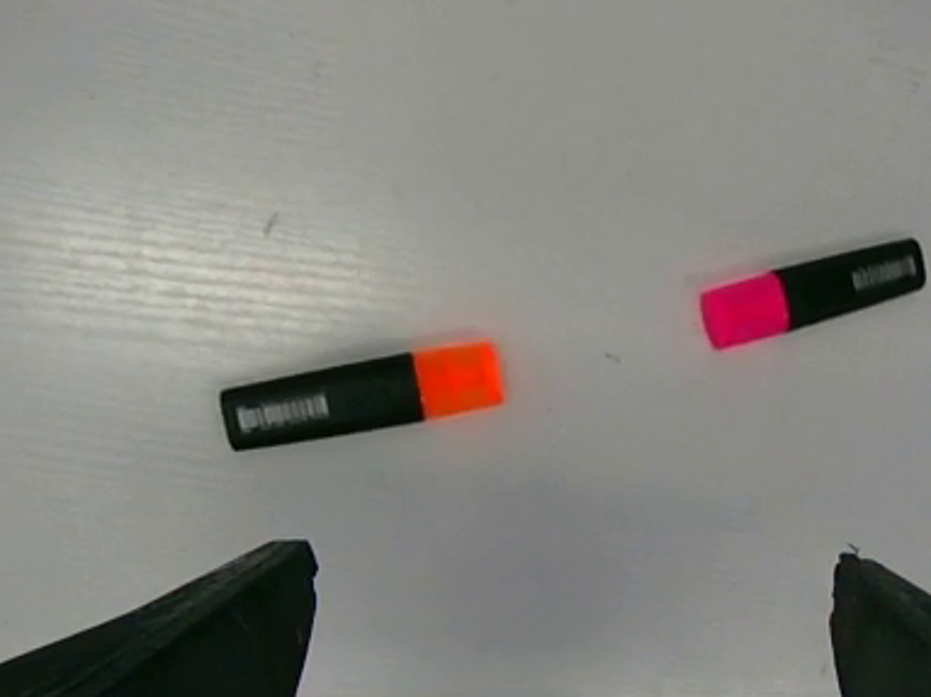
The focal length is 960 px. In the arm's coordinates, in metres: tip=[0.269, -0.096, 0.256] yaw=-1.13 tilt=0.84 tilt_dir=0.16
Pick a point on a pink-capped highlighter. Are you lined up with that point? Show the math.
Pink-capped highlighter: pixel (791, 297)
Where the gripper would land, going straight down: (417, 453)
Gap right in the image ≈ 0.154 m
Gap up in the image ≈ 0.064 m
Image right, in the arm's axes = (cos(yaw), sin(yaw)) = (cos(-1.13), sin(-1.13)) = (0.427, -0.904)
Image up, in the arm's axes = (-sin(yaw), cos(yaw)) = (0.904, 0.427)
Move = gap right · image right + gap up · image up = 0.154 · (0.427, -0.904) + 0.064 · (0.904, 0.427) = (0.124, -0.112) m
New position = tip + move = (0.269, -0.096) + (0.124, -0.112) = (0.393, -0.208) m
Length of the move = √(0.124² + (-0.112)²) = 0.167 m
Lined up (within 0.02 m)? 0.167 ≥ 0.02, so no
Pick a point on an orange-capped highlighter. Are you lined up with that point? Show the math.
Orange-capped highlighter: pixel (429, 382)
Where the gripper would land, going straight down: (417, 453)
Gap right in the image ≈ 0.003 m
Gap up in the image ≈ 0.028 m
Image right, in the arm's axes = (cos(yaw), sin(yaw)) = (cos(-1.13), sin(-1.13)) = (0.427, -0.904)
Image up, in the arm's axes = (-sin(yaw), cos(yaw)) = (0.904, 0.427)
Move = gap right · image right + gap up · image up = 0.003 · (0.427, -0.904) + 0.028 · (0.904, 0.427) = (0.027, 0.009) m
New position = tip + move = (0.269, -0.096) + (0.027, 0.009) = (0.296, -0.087) m
Length of the move = √(0.027² + 0.009²) = 0.028 m
Lined up (within 0.02 m)? 0.028 ≥ 0.02, so no
